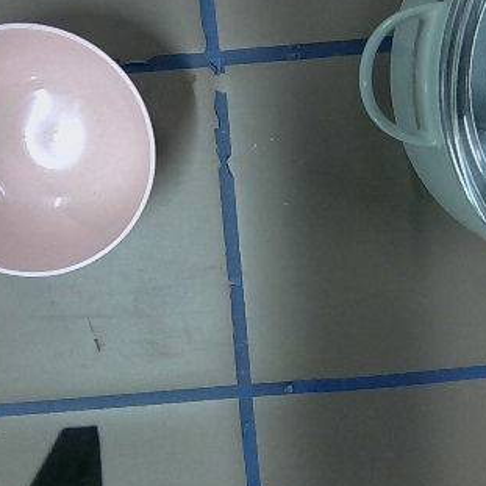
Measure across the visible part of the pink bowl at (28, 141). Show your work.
Physical size ≈ 14.8 cm
Edge pixels: (26, 24), (26, 275)
Size in pixels = 275 − 24 = 251 px
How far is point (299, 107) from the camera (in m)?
0.485
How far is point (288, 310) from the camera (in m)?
0.511
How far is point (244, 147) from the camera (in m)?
0.490
